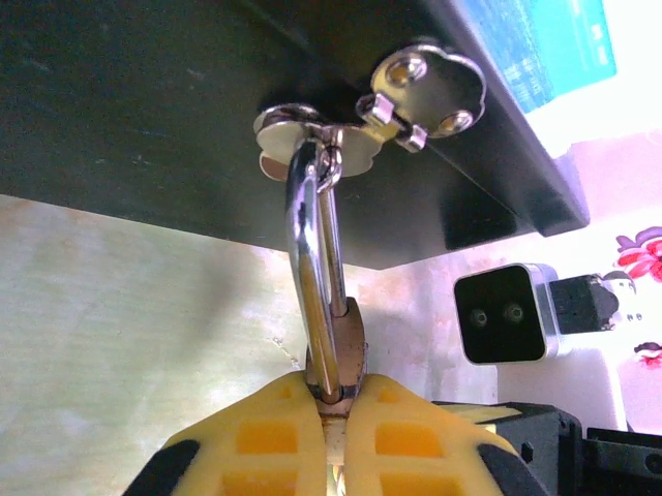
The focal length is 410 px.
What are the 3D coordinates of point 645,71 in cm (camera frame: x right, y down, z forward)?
(21.7, -12.1, 27.8)

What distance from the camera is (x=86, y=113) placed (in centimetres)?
6.2

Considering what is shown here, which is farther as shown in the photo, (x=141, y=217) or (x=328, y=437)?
(x=141, y=217)

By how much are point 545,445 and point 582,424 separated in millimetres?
47

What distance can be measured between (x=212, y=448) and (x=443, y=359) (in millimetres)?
201

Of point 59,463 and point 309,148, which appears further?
point 59,463

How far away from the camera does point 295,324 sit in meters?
0.148

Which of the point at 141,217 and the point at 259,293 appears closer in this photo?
the point at 141,217

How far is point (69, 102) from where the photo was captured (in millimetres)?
60

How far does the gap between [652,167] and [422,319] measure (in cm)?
59.3

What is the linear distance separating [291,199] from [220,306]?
0.073 metres

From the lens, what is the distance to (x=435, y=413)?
72 mm

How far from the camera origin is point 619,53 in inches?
10.93

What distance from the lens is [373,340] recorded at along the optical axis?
0.610ft

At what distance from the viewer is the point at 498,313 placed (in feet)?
0.594

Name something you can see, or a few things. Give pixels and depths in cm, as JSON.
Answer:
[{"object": "padlock", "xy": [350, 346], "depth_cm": 8.6}, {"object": "hasp", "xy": [310, 129], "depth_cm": 6.4}]

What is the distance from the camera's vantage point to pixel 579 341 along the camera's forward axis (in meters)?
0.166

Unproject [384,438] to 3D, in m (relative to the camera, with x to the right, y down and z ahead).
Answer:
(0.009, 0.032, 0.068)
